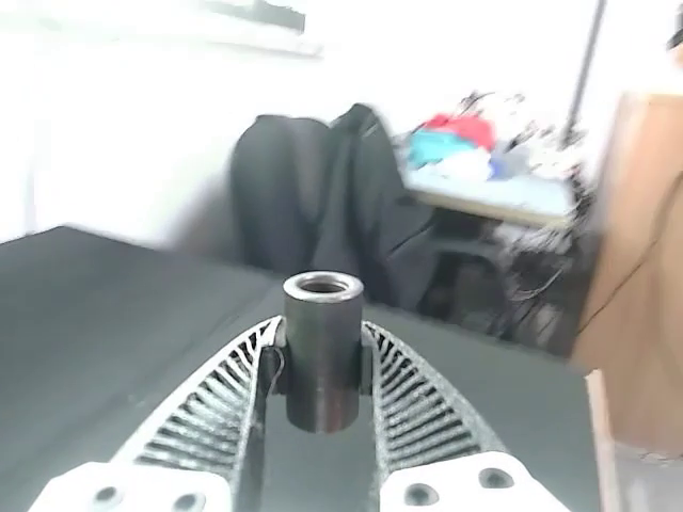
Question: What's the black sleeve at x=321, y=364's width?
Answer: roughly 0.8 in

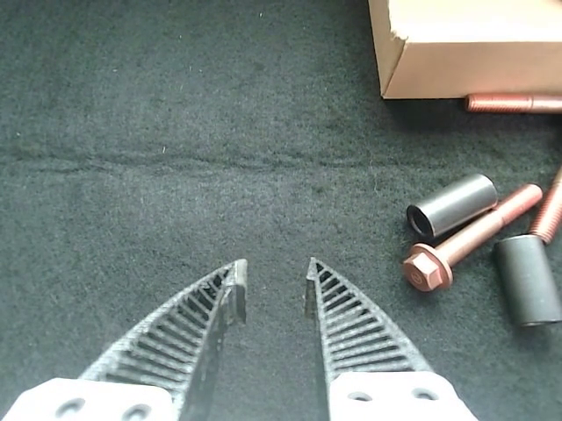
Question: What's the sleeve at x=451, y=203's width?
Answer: roughly 0.6 in

